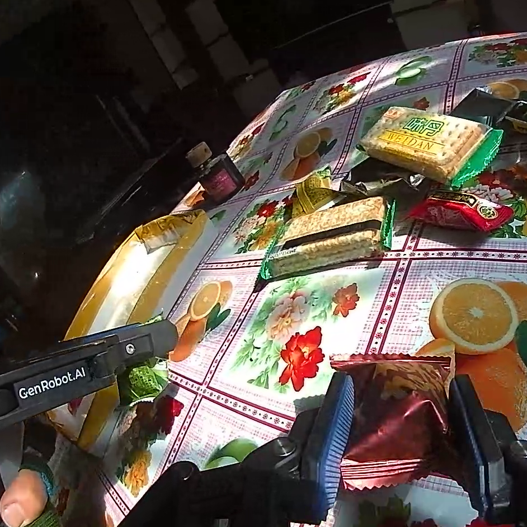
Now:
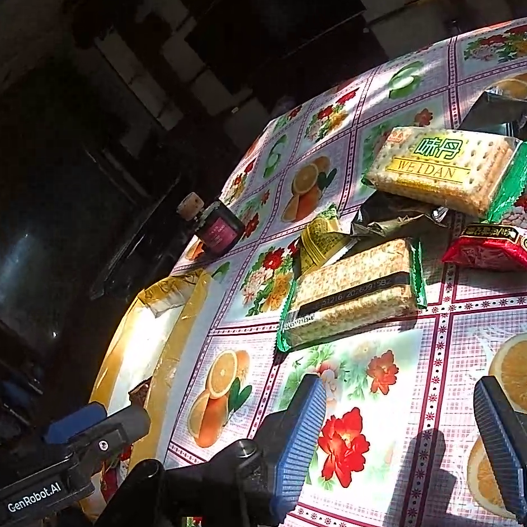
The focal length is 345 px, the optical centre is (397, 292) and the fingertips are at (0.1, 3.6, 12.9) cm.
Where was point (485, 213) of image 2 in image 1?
[451, 180]
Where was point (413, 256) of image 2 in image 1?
[387, 210]
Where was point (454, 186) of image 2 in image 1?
[429, 156]
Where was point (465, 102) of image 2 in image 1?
[459, 96]
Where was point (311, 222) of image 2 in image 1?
[307, 179]
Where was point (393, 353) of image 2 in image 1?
[357, 285]
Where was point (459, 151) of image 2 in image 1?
[439, 130]
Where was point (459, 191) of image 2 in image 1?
[432, 160]
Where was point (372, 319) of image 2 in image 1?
[345, 257]
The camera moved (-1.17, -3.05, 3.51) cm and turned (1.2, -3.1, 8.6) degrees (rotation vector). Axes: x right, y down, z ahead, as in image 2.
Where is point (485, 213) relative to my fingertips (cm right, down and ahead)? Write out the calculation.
Match in image 1: (451, 180)
Lens distortion: too large to triangulate
Depth by eye: about 17.4 cm
Right of the camera: about 4.6 cm
Down from the camera: about -4.2 cm
Offset = (right, down, depth) - fingertips = (4.6, -4.2, 17.4) - (0.1, 3.6, 12.9) = (4.5, -7.8, 4.5) cm
Between the fingers? no
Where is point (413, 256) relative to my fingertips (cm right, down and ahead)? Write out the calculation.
Match in image 1: (387, 210)
Lens distortion: small
With the camera's turn undone = (387, 210) rotated by (-1.2, 3.1, -8.6) degrees = (394, 219)
Shift in y = 219 - 256 = -37 px
Pixels from centre = 219 - 292 = -73 px
Depth = (focal length * move down - pixels from centre * move ahead) / shift = (345 * (-3.05) - (-73) * 3.51) / (-37) = (-1052.25 - (-256.23)) / (-37) = -796.02 / (-37) = 21.5 cm
Right of the camera = (x - centre x) * depth / focal length = (413 - 397) * 21.5 / 345 = 1.0 cm
Down from the camera = (y - centre y) * depth / focal length = (256 - 292) * 21.5 / 345 = -2.2 cm
Offset = (right, down, depth) - fingertips = (1.0, -2.2, 21.5) - (0.1, 3.6, 12.9) = (0.9, -5.8, 8.6) cm
Between the fingers? no
